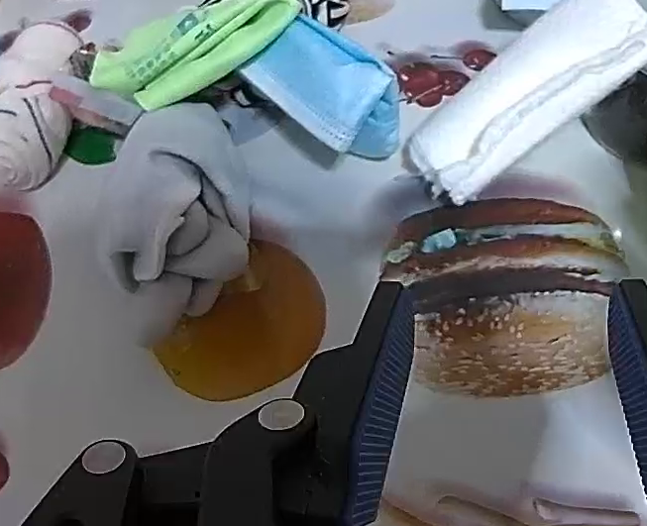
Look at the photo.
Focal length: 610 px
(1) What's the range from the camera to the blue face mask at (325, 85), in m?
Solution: Roughly 0.211 meters
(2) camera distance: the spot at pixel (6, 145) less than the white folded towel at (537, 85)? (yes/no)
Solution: No
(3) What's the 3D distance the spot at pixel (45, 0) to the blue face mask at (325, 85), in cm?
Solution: Roughly 26.8 centimeters
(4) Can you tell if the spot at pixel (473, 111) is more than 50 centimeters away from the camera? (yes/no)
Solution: No
